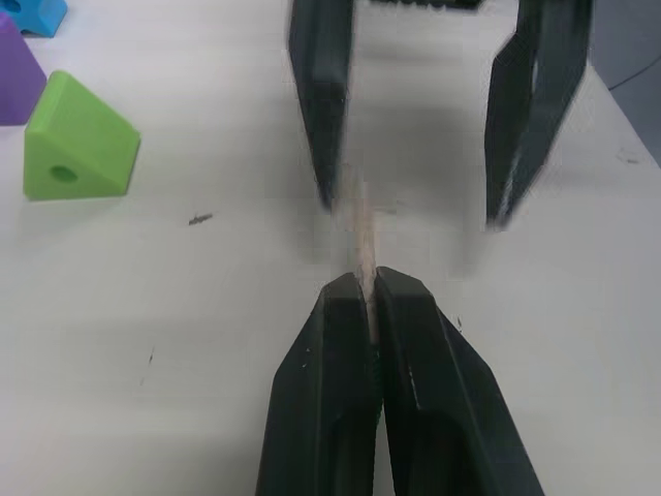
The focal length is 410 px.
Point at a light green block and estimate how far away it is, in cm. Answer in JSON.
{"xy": [81, 145], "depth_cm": 12.0}
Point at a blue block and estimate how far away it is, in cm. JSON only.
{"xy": [49, 16], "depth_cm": 18.6}
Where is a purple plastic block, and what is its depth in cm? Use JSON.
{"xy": [22, 74], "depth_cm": 15.0}
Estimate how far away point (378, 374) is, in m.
0.070
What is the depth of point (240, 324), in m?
0.104
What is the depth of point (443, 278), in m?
0.112
